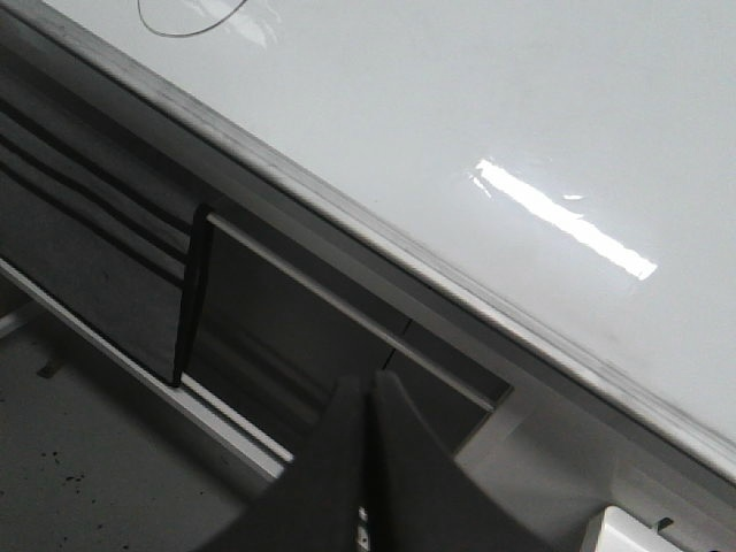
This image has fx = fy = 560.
Depth of pixel (582, 75) from the viewer, in meters? Digits only.

0.339

How much distance separates the camera from pixel (70, 153), in meters? Digits only.

0.549

Given pixel (53, 444) and pixel (181, 321), return the one closer to the camera.

pixel (181, 321)

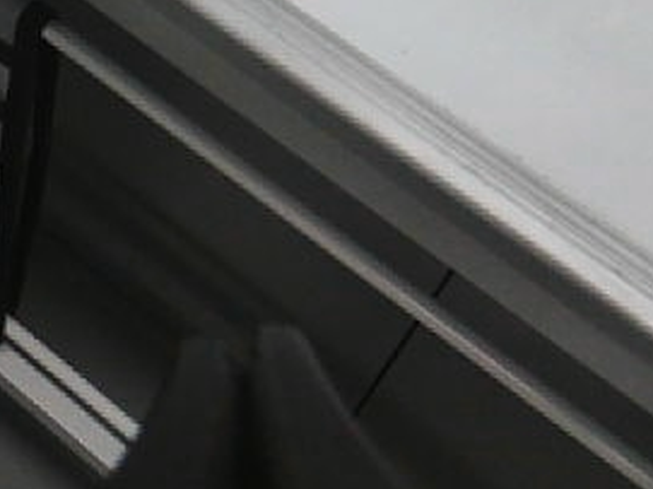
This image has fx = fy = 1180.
Depth of pixel (287, 350) from the viewer, in meters? Digits only.

0.110

How much distance separates the camera from pixel (42, 85), in meters? Digits only.

0.505

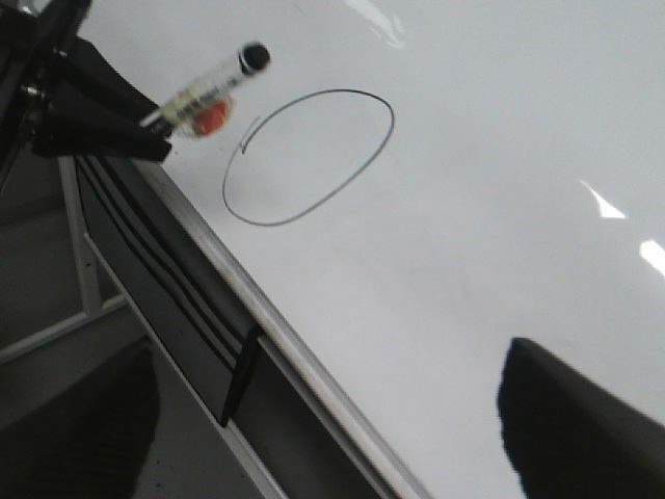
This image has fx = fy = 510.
Depth of pixel (456, 376) from the viewer, in meters? Digits only.

0.331

How much distance separates the camera from pixel (131, 427), in meters? Digits only.

0.099

